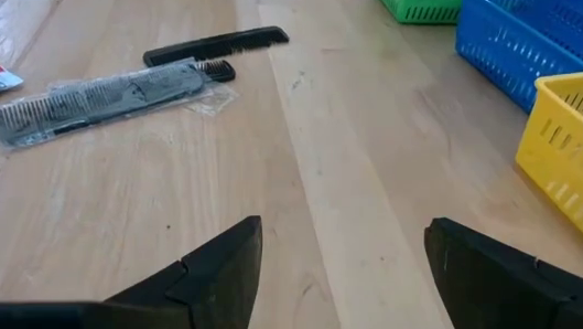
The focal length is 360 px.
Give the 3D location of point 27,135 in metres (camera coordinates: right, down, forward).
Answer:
(-0.158, -0.017, 0.222)

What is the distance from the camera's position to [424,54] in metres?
0.344

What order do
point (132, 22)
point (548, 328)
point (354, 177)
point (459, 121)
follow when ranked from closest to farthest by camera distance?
point (548, 328), point (354, 177), point (459, 121), point (132, 22)

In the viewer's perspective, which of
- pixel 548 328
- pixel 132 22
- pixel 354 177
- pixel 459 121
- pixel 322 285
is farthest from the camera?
pixel 132 22

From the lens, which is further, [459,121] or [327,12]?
[327,12]

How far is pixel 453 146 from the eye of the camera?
25.1cm

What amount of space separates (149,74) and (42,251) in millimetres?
140

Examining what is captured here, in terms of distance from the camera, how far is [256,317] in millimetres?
158

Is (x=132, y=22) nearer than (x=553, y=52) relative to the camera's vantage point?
No

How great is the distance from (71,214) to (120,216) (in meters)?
0.024

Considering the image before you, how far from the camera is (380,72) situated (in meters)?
0.313

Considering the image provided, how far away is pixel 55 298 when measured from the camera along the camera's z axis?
157 mm

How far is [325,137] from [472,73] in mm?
176

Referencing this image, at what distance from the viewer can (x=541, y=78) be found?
0.663 ft

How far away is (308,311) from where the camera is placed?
161mm

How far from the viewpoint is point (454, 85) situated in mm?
309

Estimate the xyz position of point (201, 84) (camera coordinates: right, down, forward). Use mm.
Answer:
(-66, -59, 271)

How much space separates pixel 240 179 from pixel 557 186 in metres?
0.185

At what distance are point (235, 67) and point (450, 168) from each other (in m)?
0.181

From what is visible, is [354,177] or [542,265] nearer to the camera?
[542,265]

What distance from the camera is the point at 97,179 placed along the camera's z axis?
20.5 centimetres

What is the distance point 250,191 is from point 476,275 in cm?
14.4

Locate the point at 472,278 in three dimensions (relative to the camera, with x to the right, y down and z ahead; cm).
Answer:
(4.1, 2.6, 8.1)
